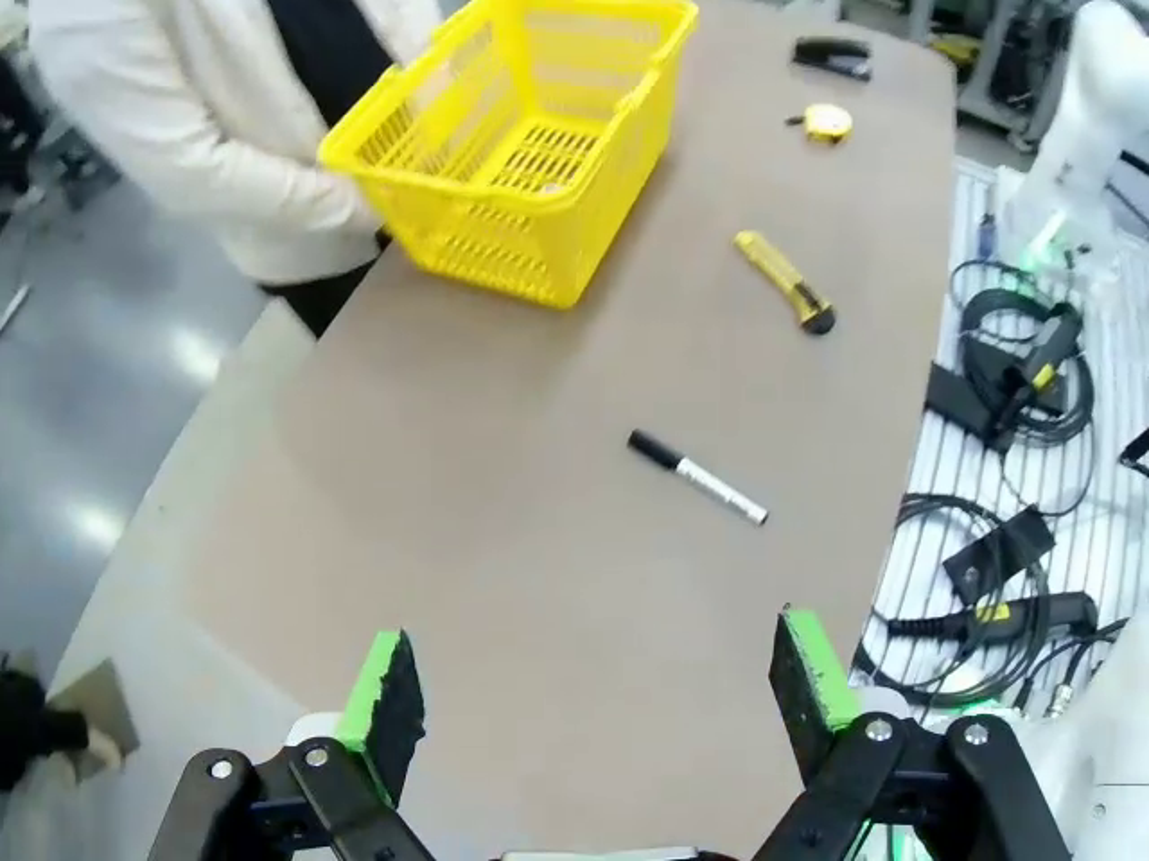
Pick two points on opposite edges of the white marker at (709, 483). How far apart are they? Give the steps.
True span ≈ 13.5 cm
Opposite edges: (630, 435), (765, 517)
Apparent span = sqrt((765 - 630)^2 + (517 - 435)^2) = 158 px
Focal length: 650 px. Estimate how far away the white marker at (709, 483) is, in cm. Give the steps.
Depth = focal length * true span / apparent span = 650 * 13.5 / 158 = 55.5 cm
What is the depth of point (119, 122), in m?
0.48
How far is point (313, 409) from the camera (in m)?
0.62
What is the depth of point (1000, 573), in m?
0.59
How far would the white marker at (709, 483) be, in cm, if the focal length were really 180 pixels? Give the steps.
Depth = focal length * true span / apparent span = 180 * 13.5 / 158 = 15.4 cm
